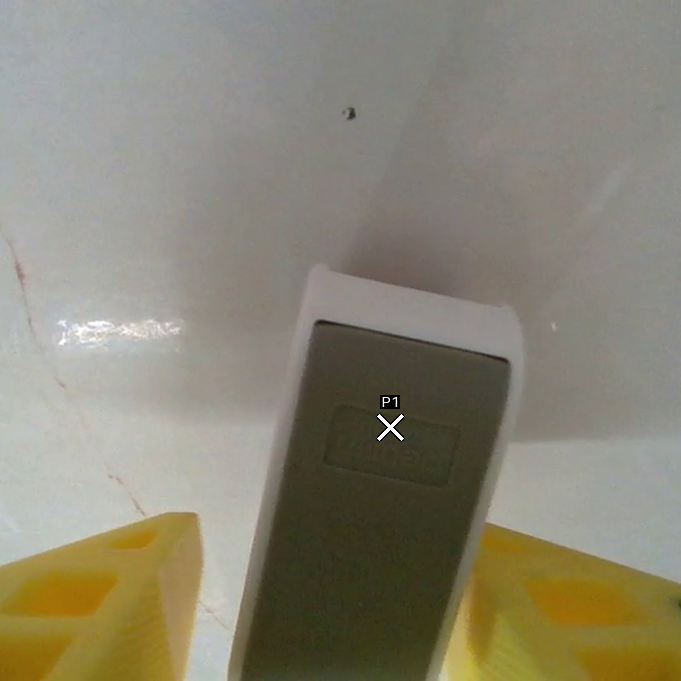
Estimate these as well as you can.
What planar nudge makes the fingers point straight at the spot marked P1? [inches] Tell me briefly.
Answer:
0.4 inches to the right and 1.2 inches up.
